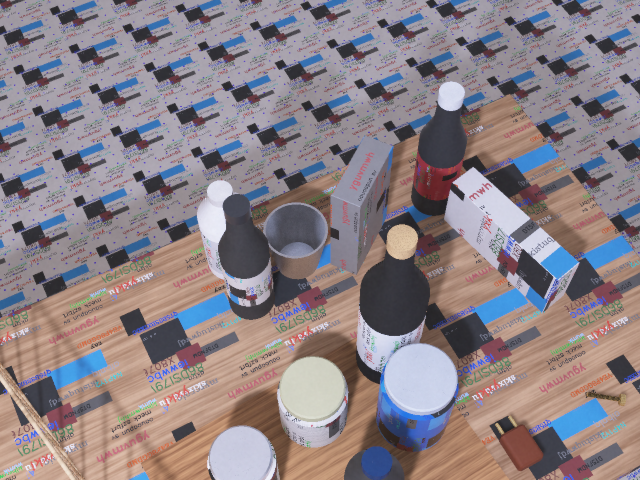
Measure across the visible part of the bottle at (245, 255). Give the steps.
Real size ≈ 5.8 cm
Edges: (220, 261), (269, 251)
Size in pixels = sqrt((269 - 220)^2 + (261 - 251)^2) = 50 px
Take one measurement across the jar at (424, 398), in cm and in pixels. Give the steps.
Real size ≈ 8.3 cm
Edges: (379, 388), (453, 406)
Size in pixels = sqrt((453 - 379)^2 + (406 - 388)^2) = 76 px
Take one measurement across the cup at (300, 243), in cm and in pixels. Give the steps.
Real size ≈ 9.5 cm
Edges: (286, 204), (311, 273)
Size in pixels = sqrt((311 - 286)^2 + (273 - 204)^2) = 73 px
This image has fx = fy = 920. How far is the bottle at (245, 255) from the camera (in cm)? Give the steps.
Depth = focal length * real size / size in pixels = 920 * 5.8 / 50 = 106.7 cm
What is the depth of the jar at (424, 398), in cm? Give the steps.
Depth = focal length * real size / size in pixels = 920 * 8.3 / 76 = 100.5 cm
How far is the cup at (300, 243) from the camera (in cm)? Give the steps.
Depth = focal length * real size / size in pixels = 920 * 9.5 / 73 = 119.7 cm
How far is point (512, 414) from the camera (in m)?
1.12
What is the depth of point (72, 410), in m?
1.13
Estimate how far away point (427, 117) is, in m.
2.41
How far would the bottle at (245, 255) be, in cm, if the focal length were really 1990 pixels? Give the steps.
Depth = focal length * real size / size in pixels = 1990 * 5.8 / 50 = 230.8 cm
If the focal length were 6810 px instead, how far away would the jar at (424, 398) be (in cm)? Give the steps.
Depth = focal length * real size / size in pixels = 6810 * 8.3 / 76 = 743.7 cm
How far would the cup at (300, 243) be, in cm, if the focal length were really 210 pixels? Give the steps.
Depth = focal length * real size / size in pixels = 210 * 9.5 / 73 = 27.3 cm
